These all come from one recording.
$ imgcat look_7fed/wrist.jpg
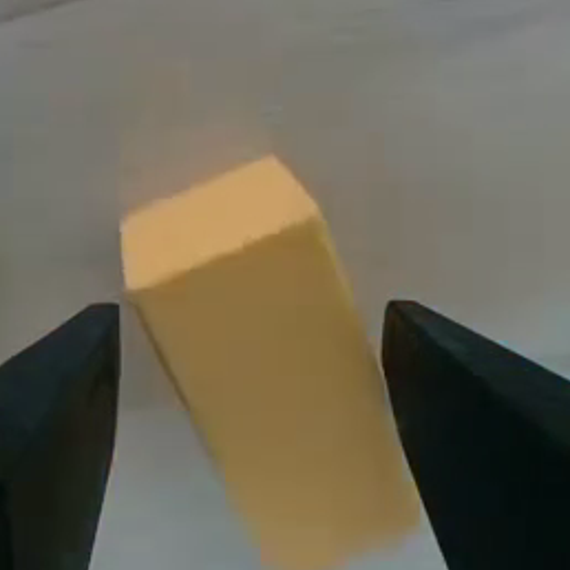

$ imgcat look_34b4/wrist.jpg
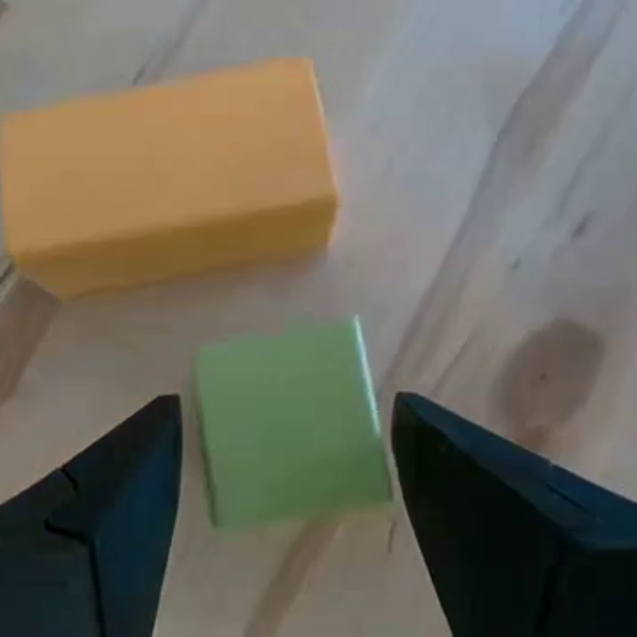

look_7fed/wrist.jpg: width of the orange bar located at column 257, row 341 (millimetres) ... 27
